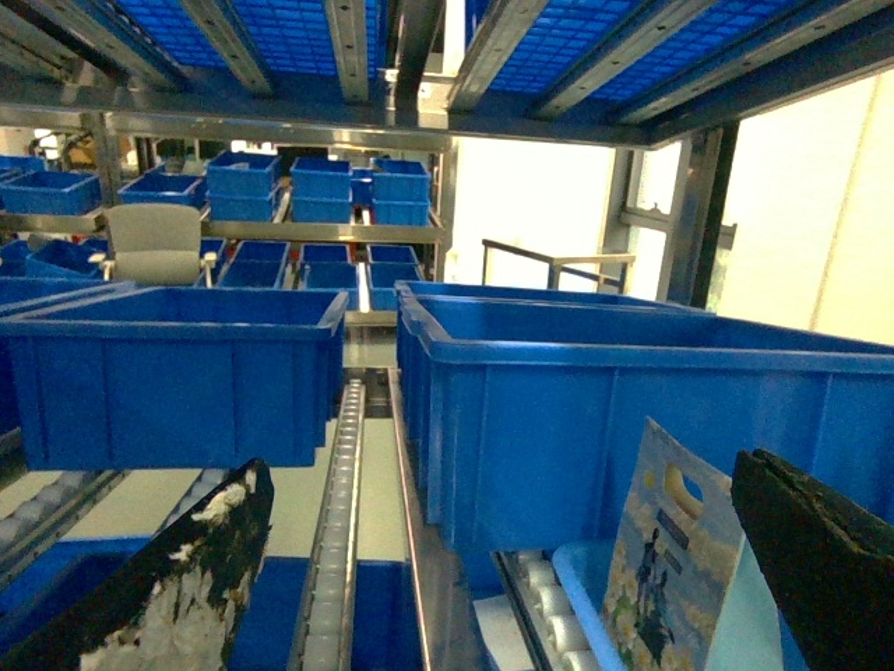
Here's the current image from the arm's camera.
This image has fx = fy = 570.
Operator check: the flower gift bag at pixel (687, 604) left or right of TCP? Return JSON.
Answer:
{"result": "right"}
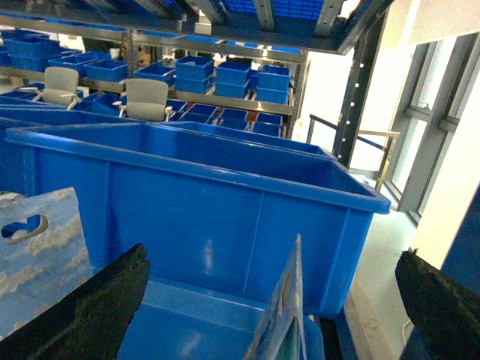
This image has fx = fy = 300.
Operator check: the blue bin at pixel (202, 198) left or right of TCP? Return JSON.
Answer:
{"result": "left"}
